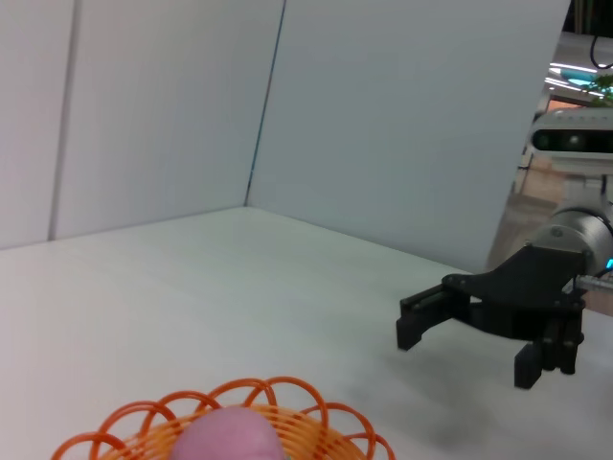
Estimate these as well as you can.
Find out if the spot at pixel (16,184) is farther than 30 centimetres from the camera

Yes

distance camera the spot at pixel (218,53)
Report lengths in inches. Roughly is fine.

I'd say 28 inches.

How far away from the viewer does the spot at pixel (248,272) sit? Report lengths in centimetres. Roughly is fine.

Roughly 59 centimetres from the viewpoint.

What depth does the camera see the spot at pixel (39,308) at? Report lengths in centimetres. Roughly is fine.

Roughly 43 centimetres from the viewpoint.

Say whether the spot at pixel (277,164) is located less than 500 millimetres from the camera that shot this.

No

